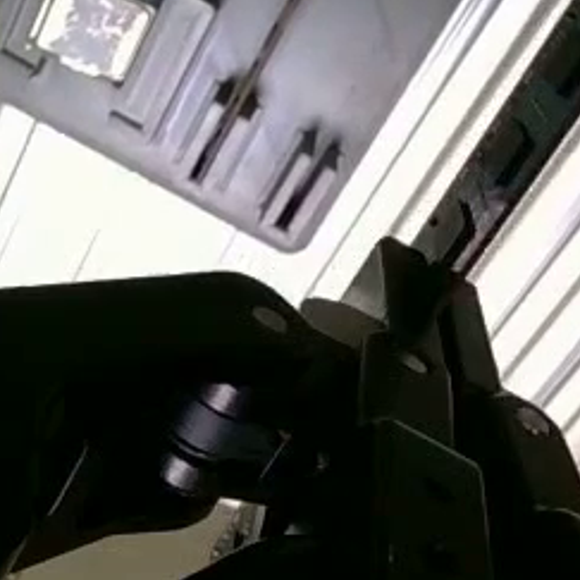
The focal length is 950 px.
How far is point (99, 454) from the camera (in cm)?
9.7
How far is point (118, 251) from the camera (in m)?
0.388
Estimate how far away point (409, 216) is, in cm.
38.0
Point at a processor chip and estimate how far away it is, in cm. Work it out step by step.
Location: (96, 20)
Edges: (45, 0), (139, 47)
Size in the image = √((139 - 45)² + (47 - 0)²) = 105 px
True size ≈ 3.4 cm
Depth = focal length × true size / size in the image = 950 × 3.4 / 105 = 30.8 cm
